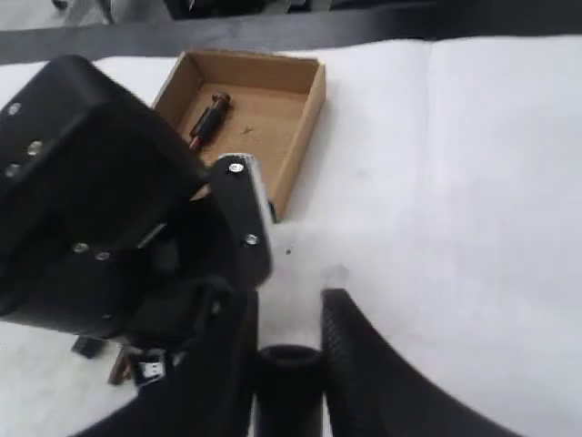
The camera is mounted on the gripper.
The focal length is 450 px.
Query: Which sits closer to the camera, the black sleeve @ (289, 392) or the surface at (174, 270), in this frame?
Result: The black sleeve @ (289, 392)
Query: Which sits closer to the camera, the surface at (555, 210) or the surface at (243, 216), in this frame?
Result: The surface at (243, 216)
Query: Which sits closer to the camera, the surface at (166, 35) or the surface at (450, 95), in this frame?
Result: The surface at (450, 95)
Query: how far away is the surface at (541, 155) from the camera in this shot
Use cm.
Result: 38.2 cm
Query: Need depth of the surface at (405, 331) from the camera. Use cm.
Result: 33.3 cm
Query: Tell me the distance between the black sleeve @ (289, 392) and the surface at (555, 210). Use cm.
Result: 33.3 cm
